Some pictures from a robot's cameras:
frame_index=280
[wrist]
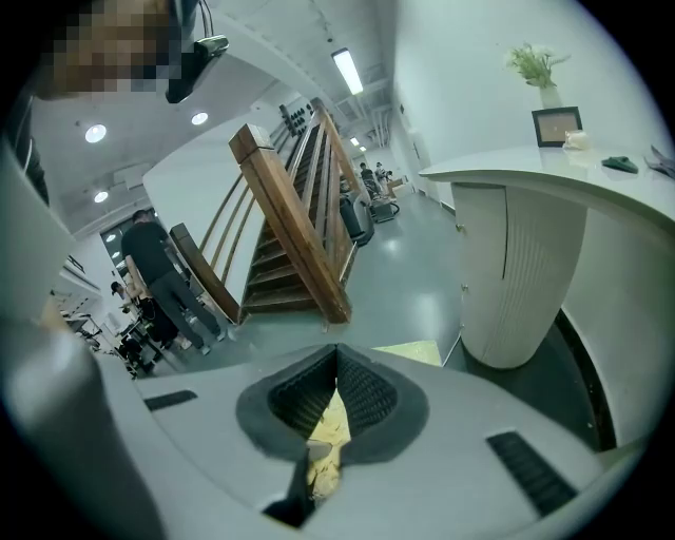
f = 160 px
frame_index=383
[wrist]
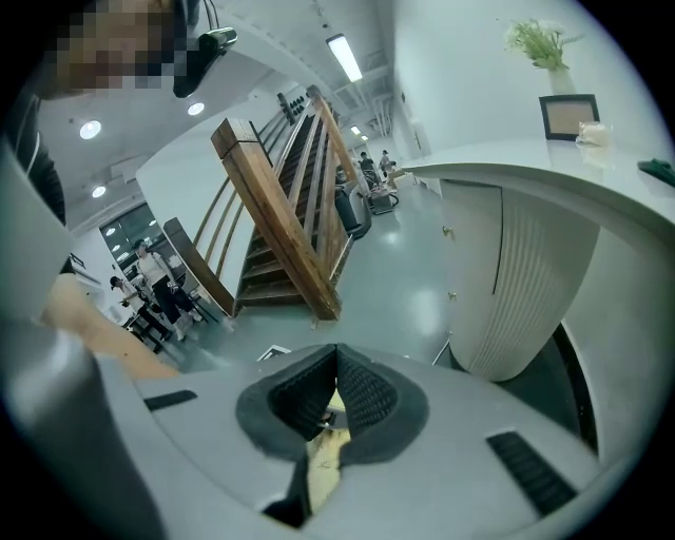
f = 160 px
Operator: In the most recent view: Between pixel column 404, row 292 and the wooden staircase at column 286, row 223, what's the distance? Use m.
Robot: 0.83
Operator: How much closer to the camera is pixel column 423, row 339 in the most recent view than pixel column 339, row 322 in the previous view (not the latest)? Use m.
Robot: 0.37
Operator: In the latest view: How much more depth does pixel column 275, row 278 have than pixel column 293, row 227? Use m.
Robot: 0.76
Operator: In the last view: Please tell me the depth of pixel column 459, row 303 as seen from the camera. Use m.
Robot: 0.40
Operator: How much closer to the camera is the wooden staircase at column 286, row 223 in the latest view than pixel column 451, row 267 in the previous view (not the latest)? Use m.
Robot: 0.31
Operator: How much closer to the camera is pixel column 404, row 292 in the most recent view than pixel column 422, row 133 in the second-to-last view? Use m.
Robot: 0.75
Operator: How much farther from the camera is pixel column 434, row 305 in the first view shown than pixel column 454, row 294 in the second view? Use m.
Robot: 0.46
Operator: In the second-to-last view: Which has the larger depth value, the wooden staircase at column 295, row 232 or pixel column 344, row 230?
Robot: pixel column 344, row 230
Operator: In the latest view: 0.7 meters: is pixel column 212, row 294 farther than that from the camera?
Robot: Yes
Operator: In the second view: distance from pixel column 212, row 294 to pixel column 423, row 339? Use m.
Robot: 2.03
